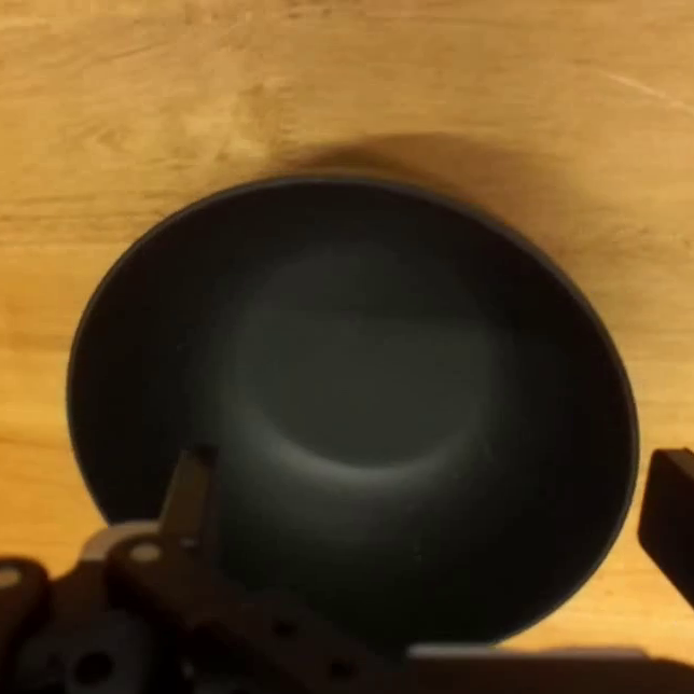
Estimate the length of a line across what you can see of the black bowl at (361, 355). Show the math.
Actual size ≈ 16.5 cm
Opposite edges: (103, 279), (624, 518)
Size in pixels = sqrt((624 - 103)^2 + (518 - 279)^2) = 573 px
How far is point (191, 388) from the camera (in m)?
0.289
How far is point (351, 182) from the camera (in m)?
0.200
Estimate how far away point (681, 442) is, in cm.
28.7
